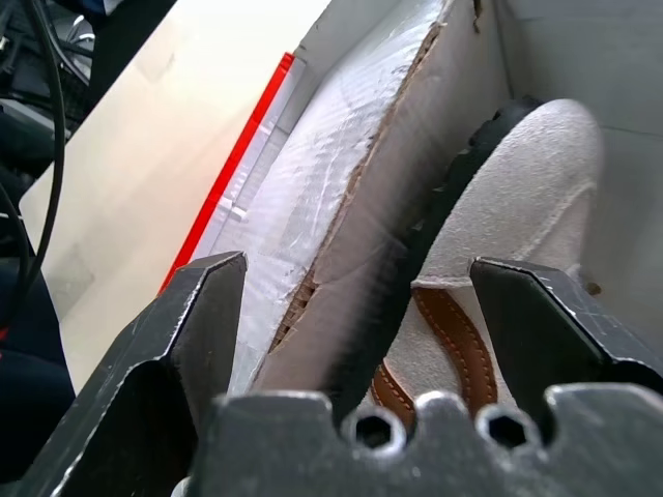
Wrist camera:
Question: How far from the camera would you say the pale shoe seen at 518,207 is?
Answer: about 4.6 inches

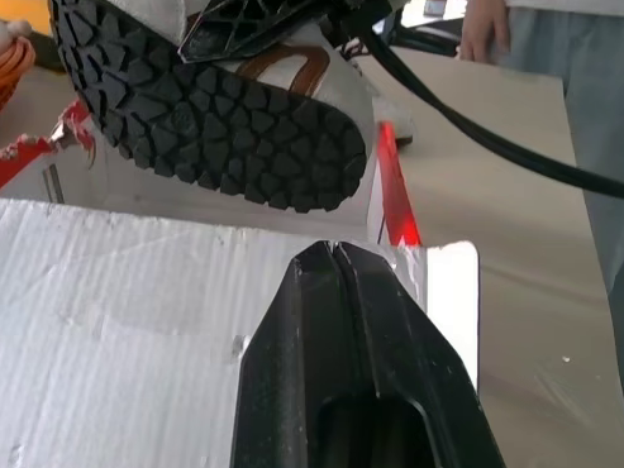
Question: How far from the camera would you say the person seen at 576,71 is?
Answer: about 33.5 inches

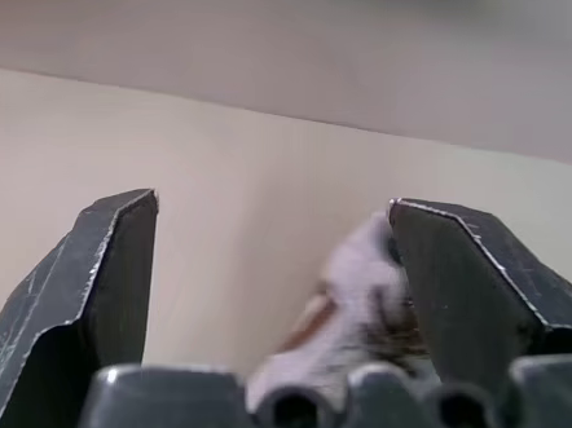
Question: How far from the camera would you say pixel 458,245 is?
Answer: about 3.2 inches

